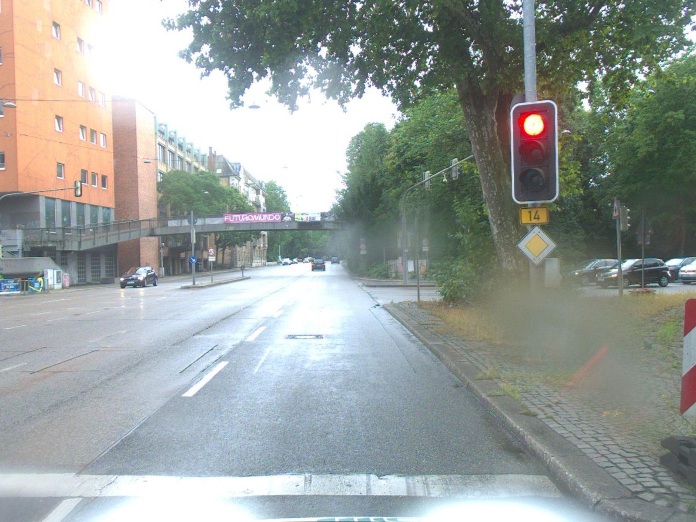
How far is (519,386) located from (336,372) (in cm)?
283

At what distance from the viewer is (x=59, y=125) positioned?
2444 inches

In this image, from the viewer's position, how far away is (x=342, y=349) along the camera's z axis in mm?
12223

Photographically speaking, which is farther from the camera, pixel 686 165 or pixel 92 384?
pixel 686 165

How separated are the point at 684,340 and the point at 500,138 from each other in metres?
12.2

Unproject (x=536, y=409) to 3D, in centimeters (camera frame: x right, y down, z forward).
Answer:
(183, 137, 686)

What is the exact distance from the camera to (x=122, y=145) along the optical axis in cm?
7720

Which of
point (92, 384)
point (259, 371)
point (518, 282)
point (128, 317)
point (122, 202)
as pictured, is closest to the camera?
point (92, 384)

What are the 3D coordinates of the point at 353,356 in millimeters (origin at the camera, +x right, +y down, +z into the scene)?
(94, 1483, 11494)

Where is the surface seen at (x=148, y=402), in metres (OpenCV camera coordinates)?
(-2.17, 1.47, 7.60)

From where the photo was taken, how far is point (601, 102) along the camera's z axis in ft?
91.0

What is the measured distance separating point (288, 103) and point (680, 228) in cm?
4209

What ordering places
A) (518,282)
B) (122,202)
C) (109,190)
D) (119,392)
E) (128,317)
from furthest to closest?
(122,202) > (109,190) > (518,282) > (128,317) > (119,392)

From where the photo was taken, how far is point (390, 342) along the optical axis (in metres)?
13.4

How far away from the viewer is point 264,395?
8.13m

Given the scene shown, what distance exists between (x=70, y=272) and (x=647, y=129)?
5099cm

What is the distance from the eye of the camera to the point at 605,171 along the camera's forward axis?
2607 inches

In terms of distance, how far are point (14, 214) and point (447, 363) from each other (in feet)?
184

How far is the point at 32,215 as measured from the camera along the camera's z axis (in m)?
57.8

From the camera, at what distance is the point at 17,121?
54.8 m

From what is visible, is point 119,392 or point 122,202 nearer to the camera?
point 119,392

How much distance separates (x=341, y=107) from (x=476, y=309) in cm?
1233

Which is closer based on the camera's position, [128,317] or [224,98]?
[224,98]
